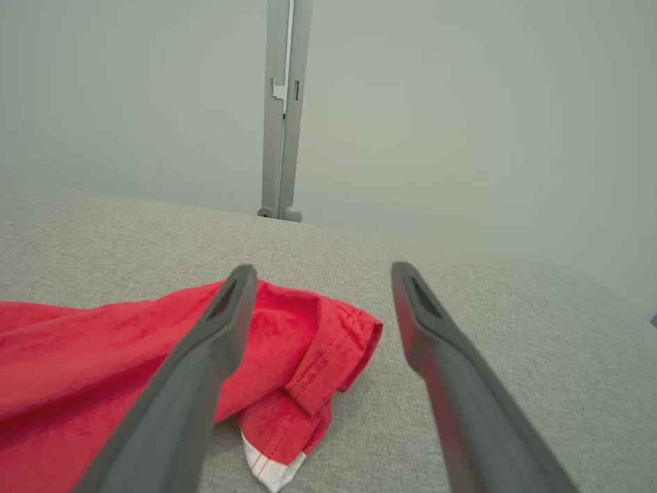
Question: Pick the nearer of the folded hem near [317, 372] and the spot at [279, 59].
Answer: The folded hem near [317, 372]

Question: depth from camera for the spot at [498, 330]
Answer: 0.310 m

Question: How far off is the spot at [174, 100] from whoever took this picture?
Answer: 0.663 m

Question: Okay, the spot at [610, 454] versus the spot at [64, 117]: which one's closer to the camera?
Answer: The spot at [610, 454]

